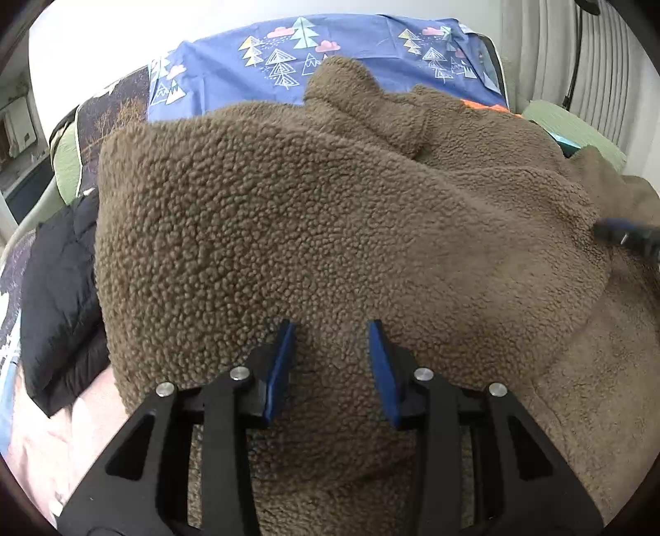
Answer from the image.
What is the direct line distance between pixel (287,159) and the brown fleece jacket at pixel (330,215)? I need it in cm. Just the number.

3

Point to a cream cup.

not in this picture

